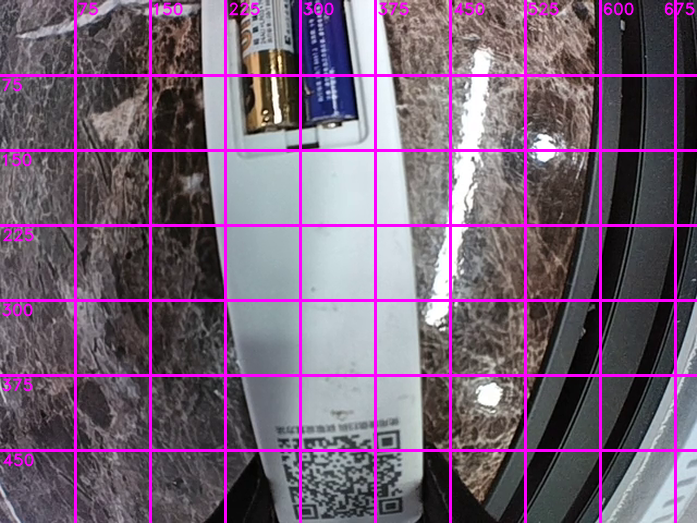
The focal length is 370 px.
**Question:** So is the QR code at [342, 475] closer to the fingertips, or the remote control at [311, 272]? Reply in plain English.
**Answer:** The QR code is closer.

